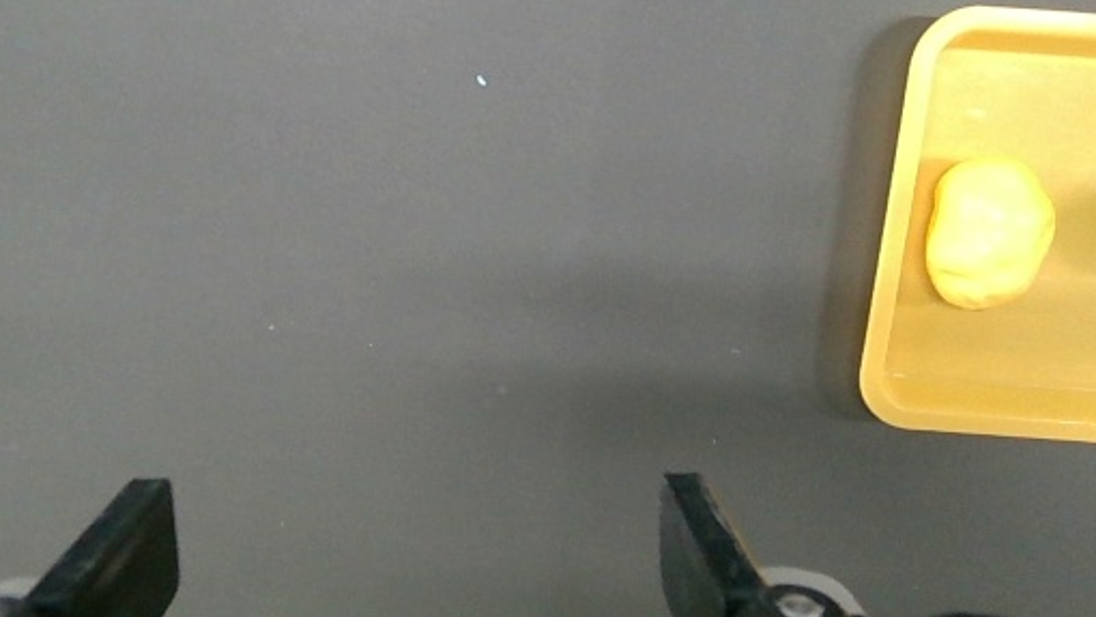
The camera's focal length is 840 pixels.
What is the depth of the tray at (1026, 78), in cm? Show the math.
Real size ≈ 26.7 cm
Opposite edges: (1004, 436), (1029, 11)
Size in the image = √((1029 − 1004)² + (436 − 11)²) = 426 px
Distance from the camera = focal length × real size ÷ size in the image = 840 × 26.7 ÷ 426 = 52.6 cm
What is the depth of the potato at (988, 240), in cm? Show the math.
Real size ≈ 9.2 cm
Opposite edges: (975, 310), (1004, 158)
Size in the image = √((1004 − 975)² + (310 − 158)²) = 155 px
Distance from the camera = focal length × real size ÷ size in the image = 840 × 9.2 ÷ 155 = 49.9 cm
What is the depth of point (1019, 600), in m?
0.581
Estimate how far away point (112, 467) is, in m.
0.582
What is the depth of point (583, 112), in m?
0.524
